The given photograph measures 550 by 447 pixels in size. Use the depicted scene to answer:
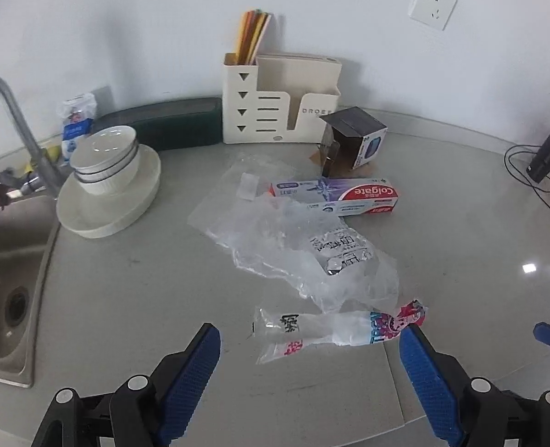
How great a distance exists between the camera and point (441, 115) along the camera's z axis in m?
0.604

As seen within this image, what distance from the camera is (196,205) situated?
432 mm

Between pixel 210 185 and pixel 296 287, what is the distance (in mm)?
229

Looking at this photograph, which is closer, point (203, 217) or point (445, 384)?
point (445, 384)

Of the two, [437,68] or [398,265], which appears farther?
[437,68]

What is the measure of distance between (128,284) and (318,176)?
13.99 inches

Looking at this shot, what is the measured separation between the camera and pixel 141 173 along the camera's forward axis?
1.402ft

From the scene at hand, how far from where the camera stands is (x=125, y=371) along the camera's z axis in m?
0.271

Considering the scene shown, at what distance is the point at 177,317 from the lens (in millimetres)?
321

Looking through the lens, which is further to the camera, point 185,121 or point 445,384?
point 185,121

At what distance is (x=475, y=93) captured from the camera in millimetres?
541

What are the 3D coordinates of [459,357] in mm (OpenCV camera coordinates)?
(258, 185, 301)

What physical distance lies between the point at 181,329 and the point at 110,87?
1.601ft

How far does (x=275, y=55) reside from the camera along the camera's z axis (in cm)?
45.0

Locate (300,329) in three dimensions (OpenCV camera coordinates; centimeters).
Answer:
(2.7, 11.6, 29.5)

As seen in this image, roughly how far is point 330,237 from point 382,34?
43.8cm

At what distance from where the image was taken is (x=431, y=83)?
0.530 meters

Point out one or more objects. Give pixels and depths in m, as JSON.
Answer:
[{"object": "grey countertop", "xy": [121, 302], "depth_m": 0.326}, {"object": "red Colgate toothpaste box", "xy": [341, 196], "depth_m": 0.408}]
